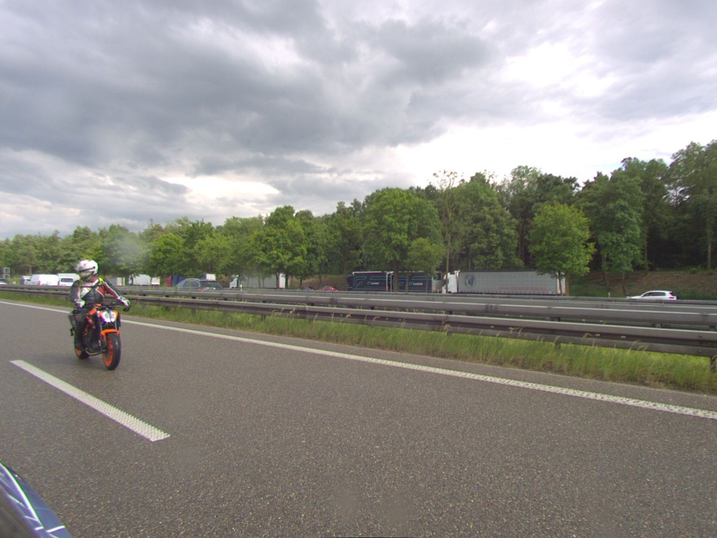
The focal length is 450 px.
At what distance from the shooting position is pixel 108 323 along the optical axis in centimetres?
803

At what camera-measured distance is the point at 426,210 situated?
4743 centimetres

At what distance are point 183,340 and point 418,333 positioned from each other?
5.27 metres

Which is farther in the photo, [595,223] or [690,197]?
[690,197]

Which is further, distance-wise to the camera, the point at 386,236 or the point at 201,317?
the point at 386,236

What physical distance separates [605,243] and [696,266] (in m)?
26.5

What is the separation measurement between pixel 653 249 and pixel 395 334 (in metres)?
81.6

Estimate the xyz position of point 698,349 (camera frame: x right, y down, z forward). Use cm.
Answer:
(430, 99, 552)

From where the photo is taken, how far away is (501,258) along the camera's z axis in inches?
2395

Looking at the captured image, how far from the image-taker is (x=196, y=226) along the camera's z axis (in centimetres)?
7736

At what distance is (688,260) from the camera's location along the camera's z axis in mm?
71741

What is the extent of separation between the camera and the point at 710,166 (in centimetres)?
5220

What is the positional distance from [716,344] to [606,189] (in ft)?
191

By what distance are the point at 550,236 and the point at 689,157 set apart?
118 feet

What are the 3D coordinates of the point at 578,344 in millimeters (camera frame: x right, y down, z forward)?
(3348, 1118, 6694)

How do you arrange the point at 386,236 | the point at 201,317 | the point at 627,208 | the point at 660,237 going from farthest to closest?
the point at 660,237
the point at 627,208
the point at 386,236
the point at 201,317

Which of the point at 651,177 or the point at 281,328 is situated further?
the point at 651,177

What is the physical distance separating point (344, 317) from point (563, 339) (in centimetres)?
465

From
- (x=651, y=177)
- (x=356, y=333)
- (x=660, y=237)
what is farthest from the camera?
(x=660, y=237)

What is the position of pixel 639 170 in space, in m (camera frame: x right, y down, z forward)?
(38.31, -13.03, 59.67)

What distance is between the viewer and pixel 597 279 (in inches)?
2664

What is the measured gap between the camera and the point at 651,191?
64.3 metres

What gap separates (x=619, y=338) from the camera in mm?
6172
